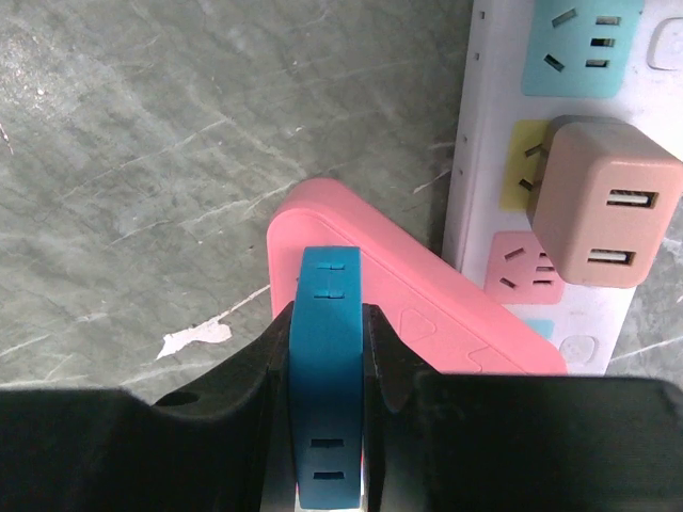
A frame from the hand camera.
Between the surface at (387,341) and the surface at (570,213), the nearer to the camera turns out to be the surface at (387,341).
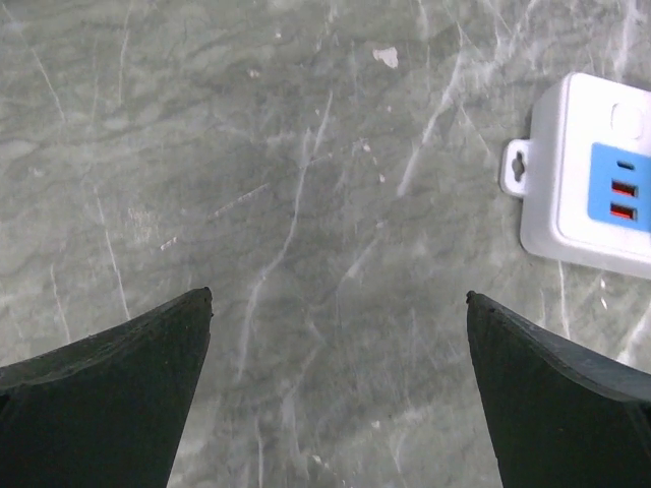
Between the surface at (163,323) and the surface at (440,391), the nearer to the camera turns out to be the surface at (163,323).
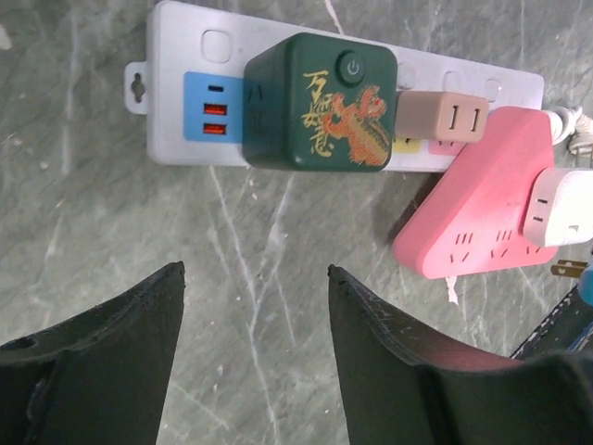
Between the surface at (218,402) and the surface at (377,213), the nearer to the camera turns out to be the surface at (218,402).
